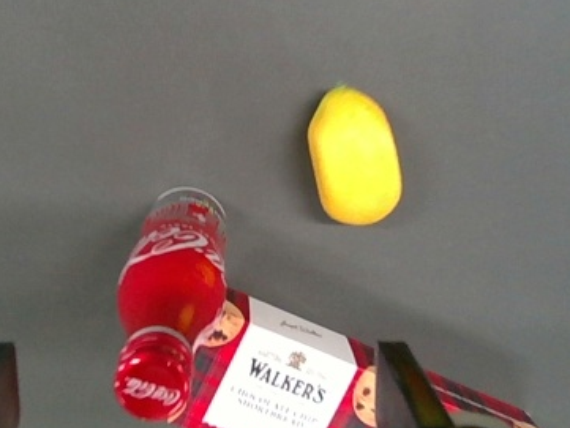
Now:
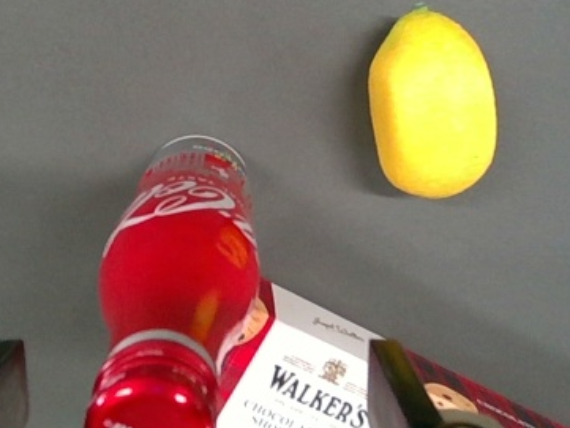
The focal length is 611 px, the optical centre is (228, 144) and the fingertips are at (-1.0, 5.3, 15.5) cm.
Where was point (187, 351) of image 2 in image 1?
[172, 338]
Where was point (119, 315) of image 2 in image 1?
[132, 318]
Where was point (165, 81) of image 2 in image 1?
[154, 146]
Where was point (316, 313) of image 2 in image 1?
[283, 317]
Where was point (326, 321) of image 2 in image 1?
[291, 323]
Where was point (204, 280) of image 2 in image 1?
[186, 296]
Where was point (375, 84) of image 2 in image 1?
[312, 143]
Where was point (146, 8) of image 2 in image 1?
[135, 92]
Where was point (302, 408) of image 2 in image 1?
[275, 390]
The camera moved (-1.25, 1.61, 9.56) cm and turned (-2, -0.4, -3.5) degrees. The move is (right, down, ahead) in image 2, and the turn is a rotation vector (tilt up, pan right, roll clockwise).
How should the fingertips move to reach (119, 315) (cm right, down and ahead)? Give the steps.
Match in image 1: (132, 318)
Lens distortion: small
Corrected for the turn = (132, 318) rotated by (2, 0.4, 3.5) degrees = (128, 289)
Disparity in y = 289 − 315 = -26 px
Pixels from centre = 289 − 144 = 145 px
Depth = (focal length × move down − pixels from centre × move ahead) ÷ disparity = (611 × 1.61 − 145 × 9.56) ÷ (-26) = (983.71 − 1386.2) ÷ (-26) = -402.49 ÷ (-26) = 15.5 cm
Right of the camera = (x − centre x) × depth ÷ focal length = (119 − 228) × 15.5 ÷ 611 = -2.8 cm
Down from the camera = (y − centre y) × depth ÷ focal length = (315 − 144) × 15.5 ÷ 611 = 4.3 cm
From the fingertips = (right, down, depth) − fingertips = (-2.8, 4.3, 15.5) − (-1.0, 5.3, 15.5) = (-1.8, -1.0, 0.0) cm
Between the fingers? yes
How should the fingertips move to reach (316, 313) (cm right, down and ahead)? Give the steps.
Match in image 1: (283, 317)
Lens distortion: small
Corrected for the turn = (283, 317) rotated by (2, 0.4, 3.5) degrees = (277, 297)
Disparity in x = 277 − 316 = -39 px
Pixels from centre = 277 − 228 = 49 px
Depth = (focal length × move right − pixels from centre × move ahead) ÷ disparity = (611 × (-1.25) − 49 × 9.56) ÷ (-39) = (-763.75 − 468.44) ÷ (-39) = -1232.19 ÷ (-39) = 31.6 cm
Right of the camera = (x − centre x) × depth ÷ focal length = (316 − 228) × 31.6 ÷ 611 = 4.6 cm
Down from the camera = (y − centre y) × depth ÷ focal length = (313 − 144) × 31.6 ÷ 611 = 8.7 cm
From the fingertips = (right, down, depth) − fingertips = (4.6, 8.7, 31.6) − (-1.0, 5.3, 15.5) = (5.6, 3.4, 16.1) cm
Between the fingers? no
